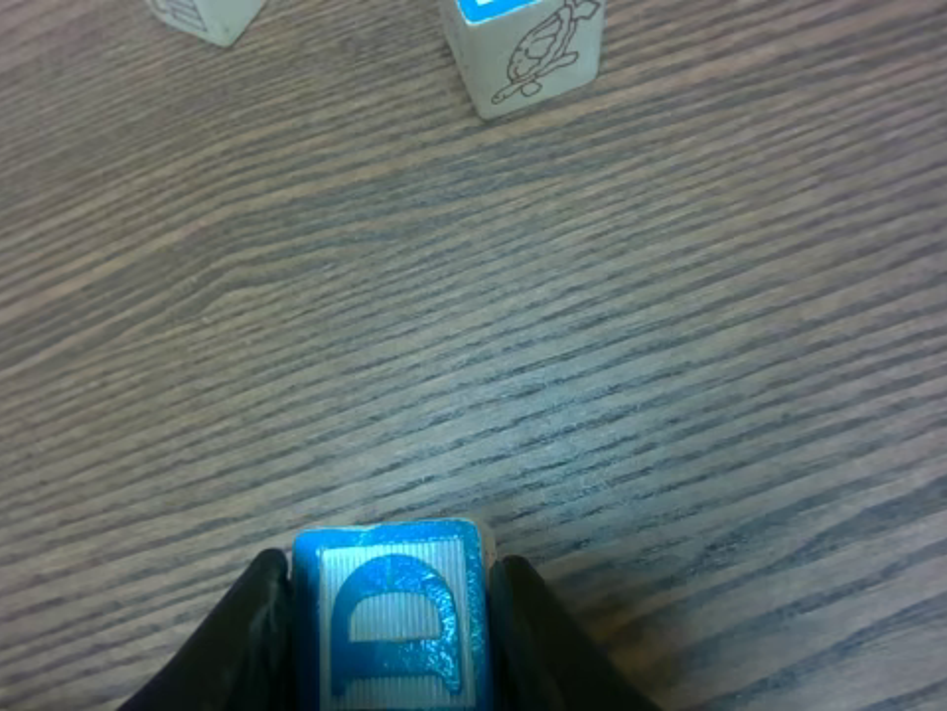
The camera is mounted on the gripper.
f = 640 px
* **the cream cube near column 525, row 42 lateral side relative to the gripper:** right
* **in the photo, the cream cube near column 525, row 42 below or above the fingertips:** above
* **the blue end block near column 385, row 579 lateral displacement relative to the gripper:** 0.3 cm left
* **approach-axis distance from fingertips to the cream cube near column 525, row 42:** 8.0 cm
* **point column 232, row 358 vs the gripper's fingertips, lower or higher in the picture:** higher
